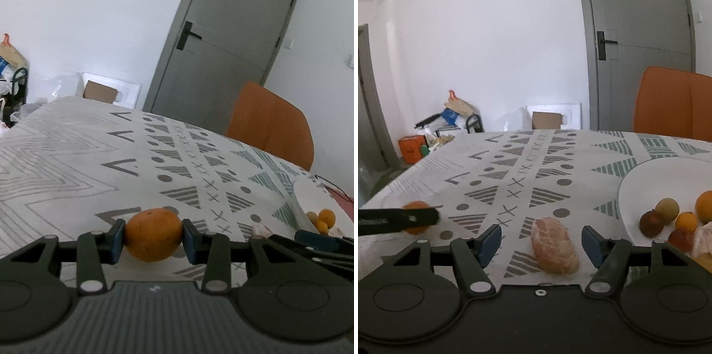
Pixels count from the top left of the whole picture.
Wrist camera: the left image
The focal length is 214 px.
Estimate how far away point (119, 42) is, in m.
1.278
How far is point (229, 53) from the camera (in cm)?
133.2
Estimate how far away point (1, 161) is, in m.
0.180
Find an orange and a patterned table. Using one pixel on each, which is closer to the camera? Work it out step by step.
Orange: pixel (153, 234), depth ~ 11.9 cm
Patterned table: pixel (57, 160), depth ~ 21.2 cm
Depths: 11.9 < 21.2
Answer: orange
